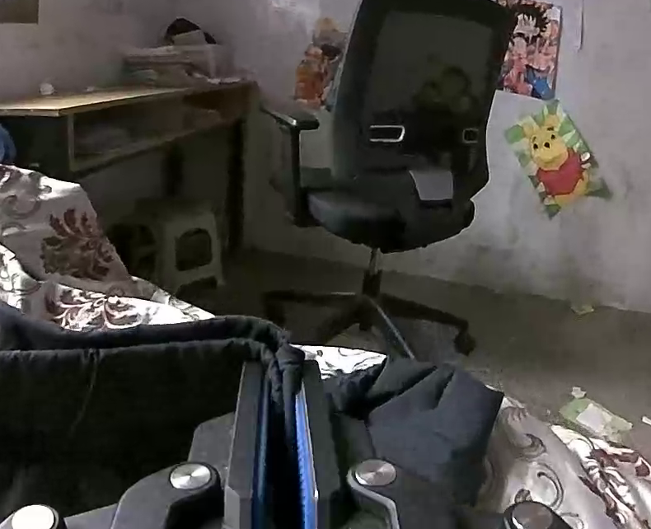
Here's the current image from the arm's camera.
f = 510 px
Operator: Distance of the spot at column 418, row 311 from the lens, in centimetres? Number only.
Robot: 147.2
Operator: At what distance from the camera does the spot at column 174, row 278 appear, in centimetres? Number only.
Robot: 166.9
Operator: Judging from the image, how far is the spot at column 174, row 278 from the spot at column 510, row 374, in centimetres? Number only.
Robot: 113.7
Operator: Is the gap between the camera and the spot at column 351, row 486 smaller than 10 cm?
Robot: yep
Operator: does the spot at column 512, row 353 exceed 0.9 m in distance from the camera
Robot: yep
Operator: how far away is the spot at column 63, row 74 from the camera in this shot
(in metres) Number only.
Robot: 1.333
